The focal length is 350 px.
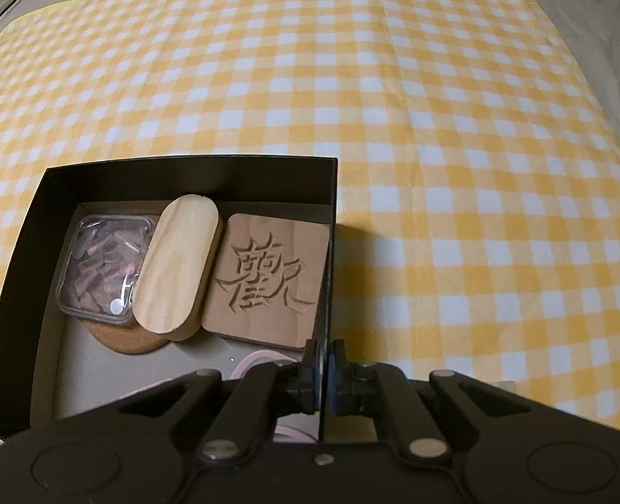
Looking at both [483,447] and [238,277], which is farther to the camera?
[238,277]

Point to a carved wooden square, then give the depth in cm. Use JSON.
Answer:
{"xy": [267, 281], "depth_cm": 20.1}

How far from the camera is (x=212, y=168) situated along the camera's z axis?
7.50 inches

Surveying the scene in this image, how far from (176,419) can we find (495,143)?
0.960 feet

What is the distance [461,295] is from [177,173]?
19.0 cm

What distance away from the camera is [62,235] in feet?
0.692

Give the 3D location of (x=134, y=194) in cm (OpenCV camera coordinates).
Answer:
(-11.8, -3.9, 21.5)

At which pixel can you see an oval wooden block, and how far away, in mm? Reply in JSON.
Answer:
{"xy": [177, 267], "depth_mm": 192}

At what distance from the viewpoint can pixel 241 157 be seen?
0.181 meters

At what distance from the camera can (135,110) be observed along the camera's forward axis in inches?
11.56

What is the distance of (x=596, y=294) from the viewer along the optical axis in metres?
0.200

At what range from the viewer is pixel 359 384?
92 millimetres

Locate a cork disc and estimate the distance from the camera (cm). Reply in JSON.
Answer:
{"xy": [129, 343], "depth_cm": 20.0}

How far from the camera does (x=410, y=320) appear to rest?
8.14 inches

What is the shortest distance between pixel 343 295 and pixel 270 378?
0.132 metres

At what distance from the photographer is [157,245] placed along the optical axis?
198 millimetres

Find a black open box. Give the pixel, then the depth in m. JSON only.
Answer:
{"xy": [24, 258], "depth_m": 0.174}

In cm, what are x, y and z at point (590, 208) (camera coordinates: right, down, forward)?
(23.5, -3.8, 22.7)

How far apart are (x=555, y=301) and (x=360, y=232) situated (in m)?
0.149

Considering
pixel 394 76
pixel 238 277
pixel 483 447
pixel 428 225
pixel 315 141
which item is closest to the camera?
pixel 483 447

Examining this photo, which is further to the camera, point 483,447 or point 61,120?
point 61,120
